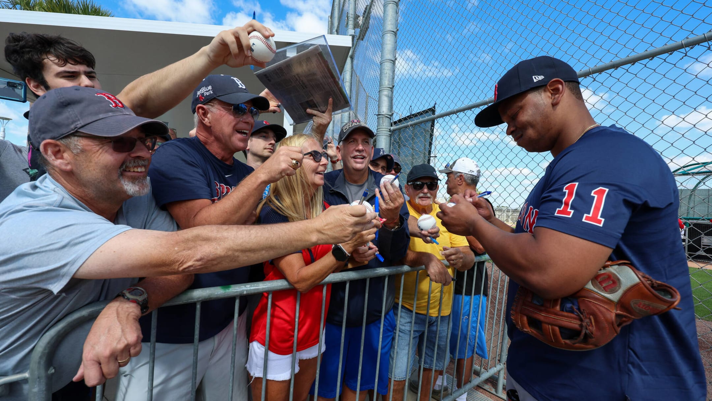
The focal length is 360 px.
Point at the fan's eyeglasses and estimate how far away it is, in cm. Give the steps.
Position in the image: (125, 142)
Opposite edges: (74, 135), (155, 145)
Apparent size = √((155 − 74)² + (145 − 135)²) = 82 px
Physical size ≈ 16.6 cm
Depth = focal length × physical size / apparent size = 360 × 16.6 / 82 = 72.9 cm
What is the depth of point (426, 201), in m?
1.591
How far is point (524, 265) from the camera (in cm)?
73.0
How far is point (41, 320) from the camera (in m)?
0.657
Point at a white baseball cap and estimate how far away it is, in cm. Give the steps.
Position in the image: (462, 167)
Opposite edges: (438, 170), (479, 167)
Apparent size = √((479 − 438)² + (170 − 167)²) = 41 px
Physical size ≈ 22.0 cm
Depth = focal length × physical size / apparent size = 360 × 22.0 / 41 = 193.2 cm
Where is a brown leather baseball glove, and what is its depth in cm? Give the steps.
Position in the image: (594, 307)
Opposite edges: (517, 327), (673, 287)
Apparent size = √((673 − 517)² + (327 − 287)²) = 161 px
Physical size ≈ 32.0 cm
Depth = focal length × physical size / apparent size = 360 × 32.0 / 161 = 71.6 cm
